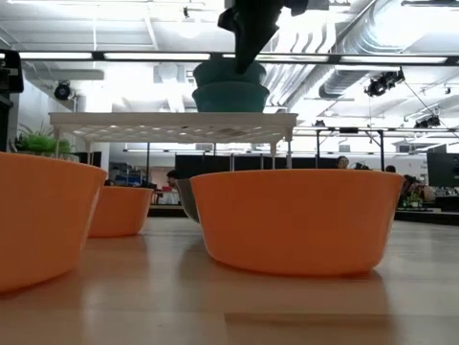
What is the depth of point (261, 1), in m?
0.403
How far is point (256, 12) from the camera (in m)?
0.411
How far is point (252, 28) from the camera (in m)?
0.436
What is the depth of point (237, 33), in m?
0.457
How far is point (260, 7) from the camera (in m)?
0.408
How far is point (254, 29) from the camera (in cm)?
43.6
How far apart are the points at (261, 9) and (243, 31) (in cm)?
3.7
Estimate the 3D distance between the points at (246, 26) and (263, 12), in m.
0.027
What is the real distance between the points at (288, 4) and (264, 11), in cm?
5.5
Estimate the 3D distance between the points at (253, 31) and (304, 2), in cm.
8.7
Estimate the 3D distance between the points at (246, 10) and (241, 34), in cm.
3.9
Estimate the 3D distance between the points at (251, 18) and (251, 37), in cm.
2.8
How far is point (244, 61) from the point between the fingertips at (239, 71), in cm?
1.5
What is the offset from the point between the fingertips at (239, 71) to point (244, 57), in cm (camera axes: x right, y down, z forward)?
0.5, -1.6, -1.3
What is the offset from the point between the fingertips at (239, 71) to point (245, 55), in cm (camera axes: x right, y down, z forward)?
0.6, -1.9, -1.4
